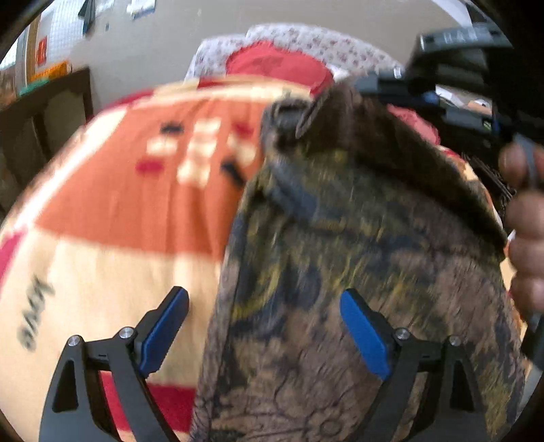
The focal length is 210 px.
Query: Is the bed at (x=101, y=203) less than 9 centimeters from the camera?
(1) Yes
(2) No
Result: 2
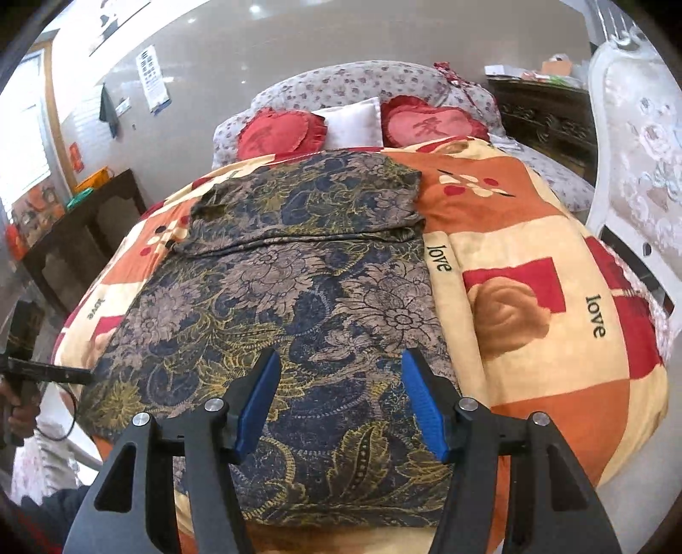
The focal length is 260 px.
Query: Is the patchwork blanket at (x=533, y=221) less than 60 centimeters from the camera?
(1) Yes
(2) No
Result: 1
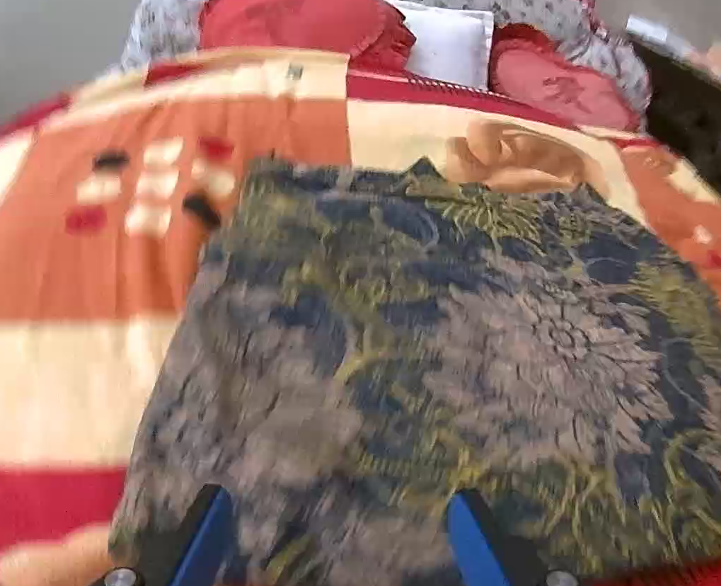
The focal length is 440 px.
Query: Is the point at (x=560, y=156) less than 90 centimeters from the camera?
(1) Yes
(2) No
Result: 1
